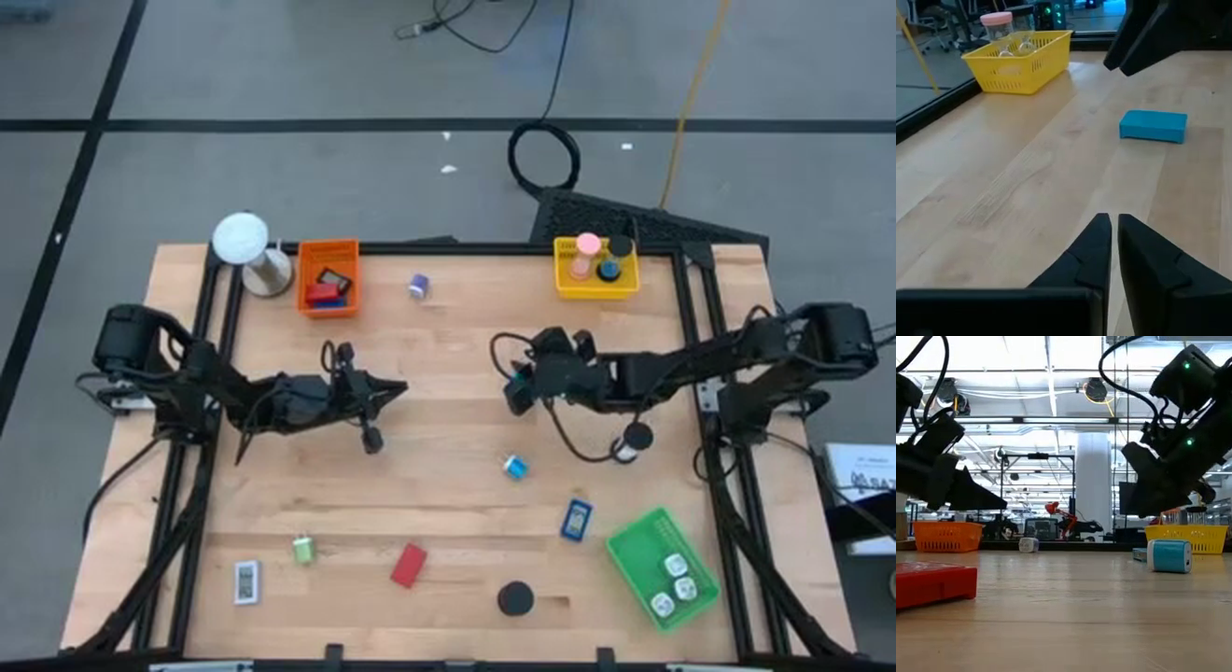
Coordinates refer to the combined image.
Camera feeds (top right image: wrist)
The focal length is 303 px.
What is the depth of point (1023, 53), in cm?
49.5
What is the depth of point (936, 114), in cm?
39.8
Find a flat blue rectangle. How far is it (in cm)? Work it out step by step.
Pixel: (1154, 126)
Opposite edges: (1119, 122), (1185, 128)
Size in the image = √((1185 − 1119)² + (128 − 122)²) = 66 px
True size ≈ 6.3 cm
Depth = focal length × true size ÷ size in the image = 303 × 6.3 ÷ 66 = 28.9 cm
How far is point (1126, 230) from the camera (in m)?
0.090
